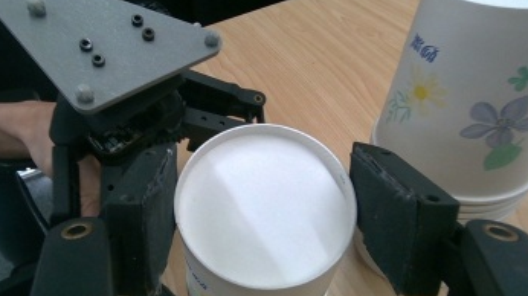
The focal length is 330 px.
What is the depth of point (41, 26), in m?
0.125
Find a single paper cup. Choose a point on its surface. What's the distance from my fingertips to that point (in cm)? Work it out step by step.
Where the fingertips would meet: pixel (260, 167), depth ≈ 11.2 cm
Single paper cup: pixel (263, 228), depth ≈ 8.6 cm
Ahead = object depth - fingertip depth = 8.6 - 11.2 = -2.6 cm
Right of the fingertips ≈ -0.1 cm
Down from the fingertips ≈ 1.4 cm
Distance = sqrt(ahead^2 + right^2 + down^2) = sqrt((-2.6)^2 + (-0.1)^2 + 1.4^2) = 3.0 cm
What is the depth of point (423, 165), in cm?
14.0
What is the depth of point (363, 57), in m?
0.390
